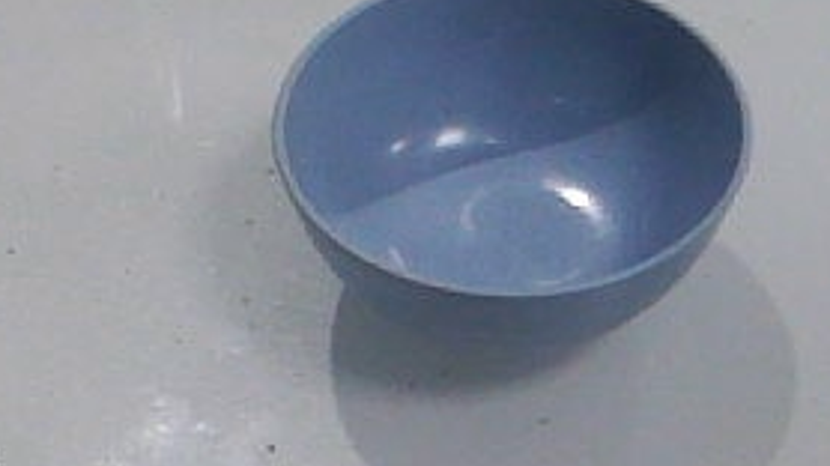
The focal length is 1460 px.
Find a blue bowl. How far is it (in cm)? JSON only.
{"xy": [512, 150], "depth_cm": 47.7}
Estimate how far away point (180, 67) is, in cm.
51.8
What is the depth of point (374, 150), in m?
0.46
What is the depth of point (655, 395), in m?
0.42
